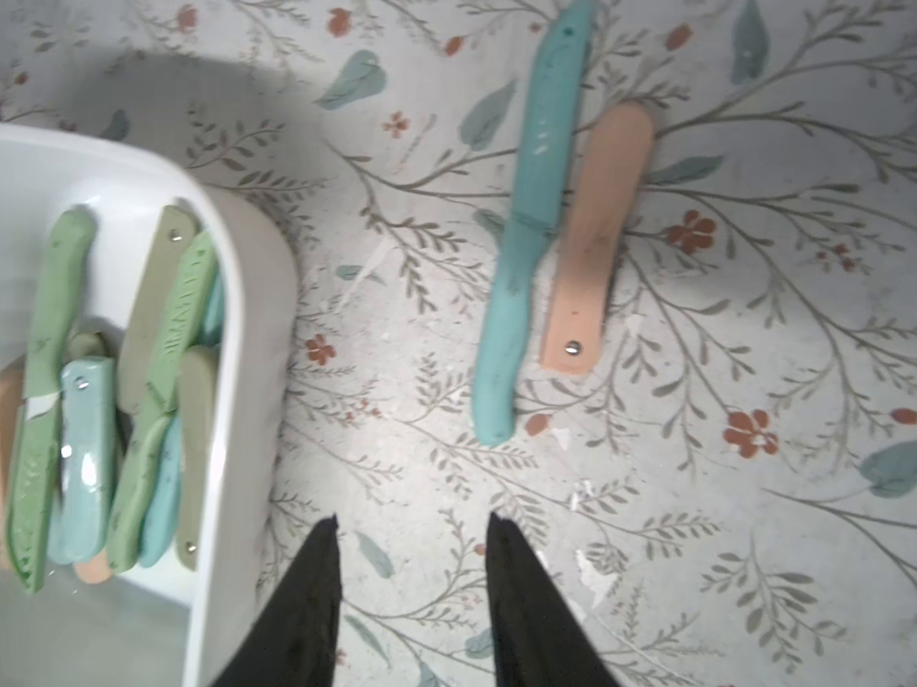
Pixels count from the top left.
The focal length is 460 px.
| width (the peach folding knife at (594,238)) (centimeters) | 2.2 |
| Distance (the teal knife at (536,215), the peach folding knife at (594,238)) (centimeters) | 2.4 |
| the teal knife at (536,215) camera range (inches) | 7.3 |
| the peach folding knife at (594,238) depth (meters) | 0.178 |
